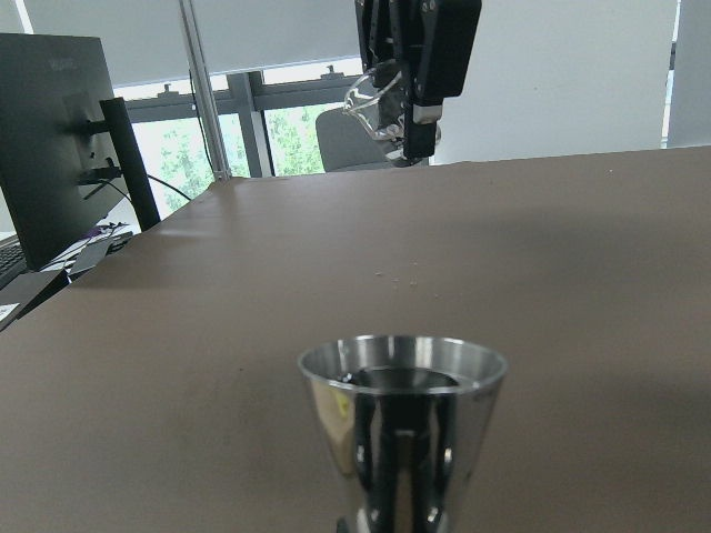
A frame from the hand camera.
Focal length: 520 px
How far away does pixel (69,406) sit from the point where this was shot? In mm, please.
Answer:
about 479 millimetres
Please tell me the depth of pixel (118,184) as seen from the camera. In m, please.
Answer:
about 1.029 metres
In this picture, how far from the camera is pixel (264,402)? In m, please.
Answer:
about 0.453 metres
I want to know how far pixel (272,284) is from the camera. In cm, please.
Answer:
about 67.9 centimetres
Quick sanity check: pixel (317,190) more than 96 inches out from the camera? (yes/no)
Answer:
no
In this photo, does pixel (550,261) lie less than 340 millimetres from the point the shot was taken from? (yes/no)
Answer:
no
